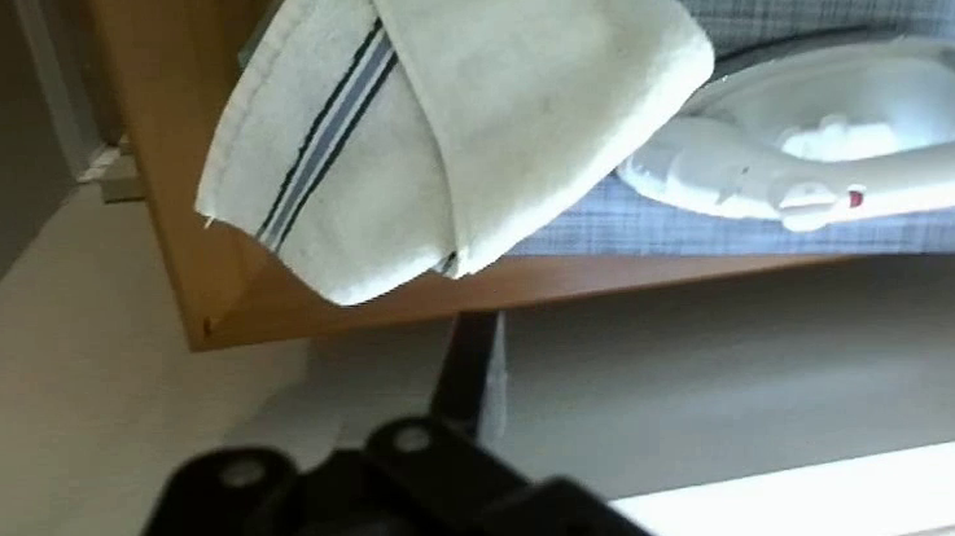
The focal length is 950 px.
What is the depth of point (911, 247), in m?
0.670
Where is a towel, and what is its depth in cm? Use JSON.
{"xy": [476, 60], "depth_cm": 41.8}
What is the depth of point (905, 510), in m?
0.627
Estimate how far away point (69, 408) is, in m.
0.732
